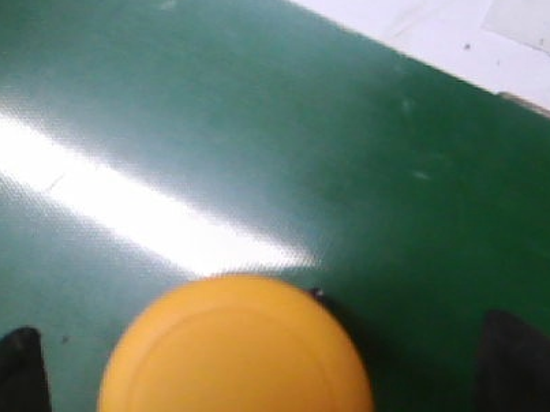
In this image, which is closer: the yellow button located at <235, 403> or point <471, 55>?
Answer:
yellow button located at <235, 403>
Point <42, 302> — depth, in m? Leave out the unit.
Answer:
0.168
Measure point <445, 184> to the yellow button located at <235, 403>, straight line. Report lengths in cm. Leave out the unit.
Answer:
8.5
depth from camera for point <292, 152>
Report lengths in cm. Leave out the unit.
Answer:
17.2
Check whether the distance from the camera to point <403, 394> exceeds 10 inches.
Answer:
No.
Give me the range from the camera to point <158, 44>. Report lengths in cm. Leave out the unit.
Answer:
17.7
